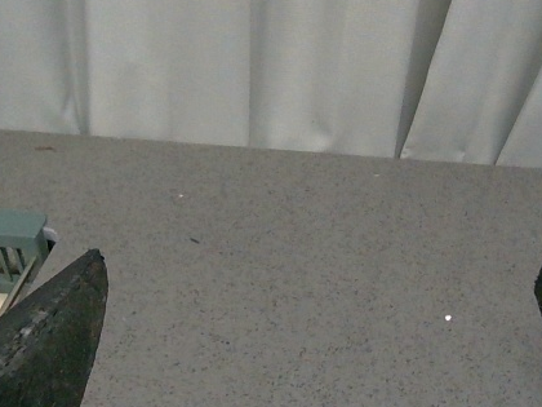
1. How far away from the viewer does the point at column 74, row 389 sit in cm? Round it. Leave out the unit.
9
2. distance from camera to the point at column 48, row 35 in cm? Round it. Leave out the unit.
60
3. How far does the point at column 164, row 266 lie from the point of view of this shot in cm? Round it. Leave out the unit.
48
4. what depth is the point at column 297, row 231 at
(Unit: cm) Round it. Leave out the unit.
53
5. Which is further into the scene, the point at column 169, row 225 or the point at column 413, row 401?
point at column 169, row 225
